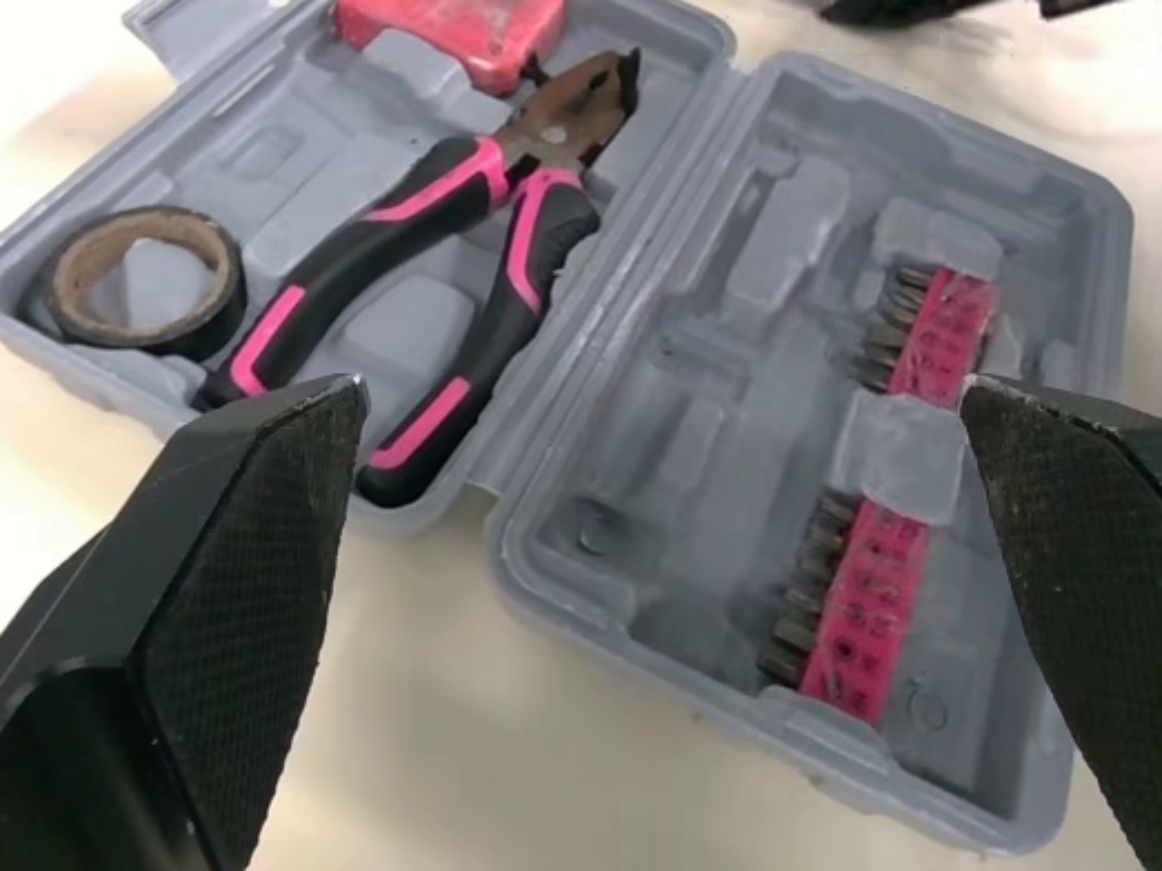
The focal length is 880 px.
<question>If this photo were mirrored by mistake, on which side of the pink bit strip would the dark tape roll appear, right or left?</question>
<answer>Right</answer>
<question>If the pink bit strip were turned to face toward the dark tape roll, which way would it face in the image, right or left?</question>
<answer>Left</answer>
